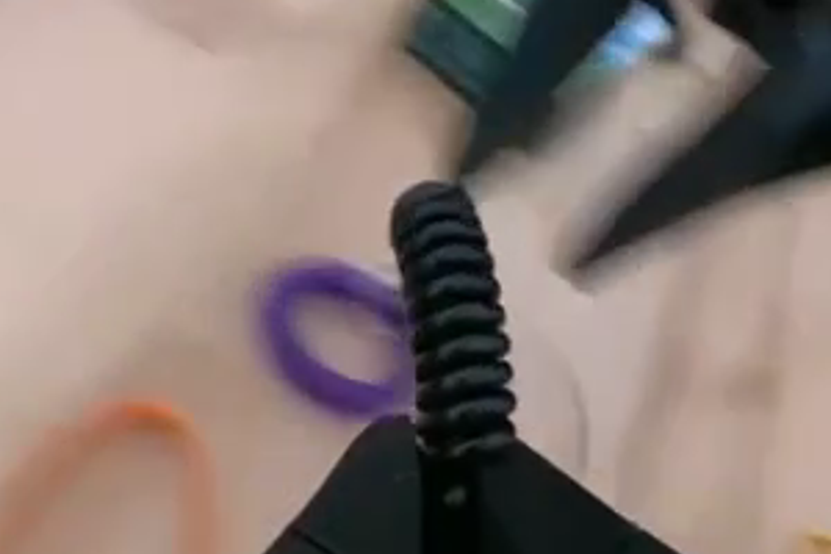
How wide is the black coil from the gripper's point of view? 1.0 cm
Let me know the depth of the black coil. 10.0 cm
